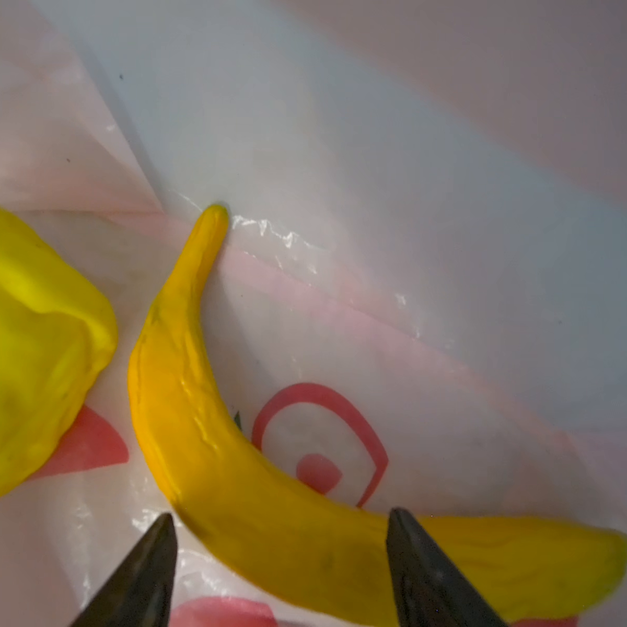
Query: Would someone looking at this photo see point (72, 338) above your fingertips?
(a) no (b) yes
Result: (b)
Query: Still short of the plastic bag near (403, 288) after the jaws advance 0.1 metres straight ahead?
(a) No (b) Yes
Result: (a)
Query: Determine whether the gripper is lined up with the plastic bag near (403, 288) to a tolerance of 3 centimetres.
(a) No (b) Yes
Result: (a)
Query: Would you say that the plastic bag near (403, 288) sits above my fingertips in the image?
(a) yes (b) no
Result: (a)
